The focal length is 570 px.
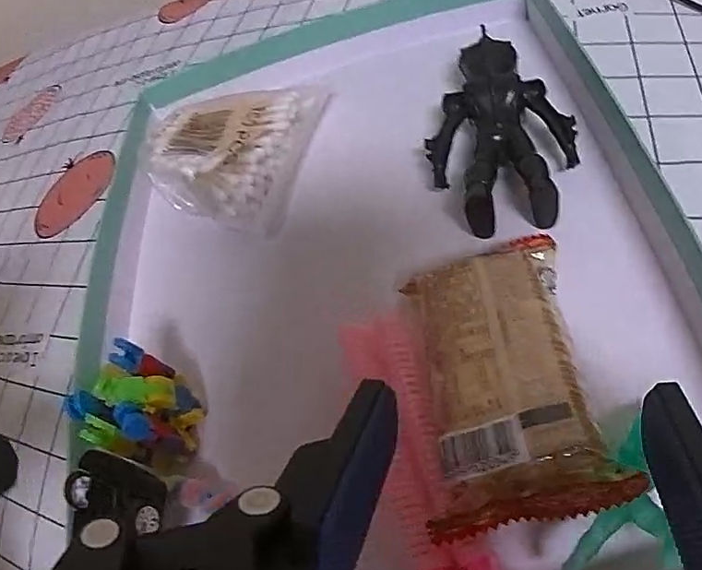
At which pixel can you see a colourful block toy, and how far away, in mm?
(134, 406), 174 mm

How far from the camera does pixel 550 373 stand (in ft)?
0.447

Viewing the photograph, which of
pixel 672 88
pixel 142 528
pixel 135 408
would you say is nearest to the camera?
pixel 142 528

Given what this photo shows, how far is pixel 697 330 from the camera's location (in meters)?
0.156

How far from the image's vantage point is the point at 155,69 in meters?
0.380

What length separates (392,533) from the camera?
0.539ft

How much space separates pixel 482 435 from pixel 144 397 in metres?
0.113

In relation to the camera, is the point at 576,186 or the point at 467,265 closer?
the point at 467,265

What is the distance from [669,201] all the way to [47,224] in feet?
1.116

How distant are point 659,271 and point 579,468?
0.304 feet

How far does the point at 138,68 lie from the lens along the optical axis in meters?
0.392

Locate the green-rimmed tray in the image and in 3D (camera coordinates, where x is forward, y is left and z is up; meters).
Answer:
(688,239), at (0.151, -0.102, 0.013)

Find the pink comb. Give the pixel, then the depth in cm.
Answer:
(371, 359), 17.6 cm

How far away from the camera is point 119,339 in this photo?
0.183m

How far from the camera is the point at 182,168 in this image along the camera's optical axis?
0.241m

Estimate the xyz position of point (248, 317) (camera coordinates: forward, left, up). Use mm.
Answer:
(226, 42, -13)

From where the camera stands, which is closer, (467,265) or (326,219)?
(467,265)

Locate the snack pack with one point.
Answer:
(493,378)

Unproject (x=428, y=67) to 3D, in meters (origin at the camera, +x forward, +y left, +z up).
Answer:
(0.271, -0.036, 0.109)

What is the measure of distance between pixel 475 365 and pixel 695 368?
7.5cm

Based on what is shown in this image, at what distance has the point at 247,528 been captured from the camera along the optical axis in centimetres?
7.9
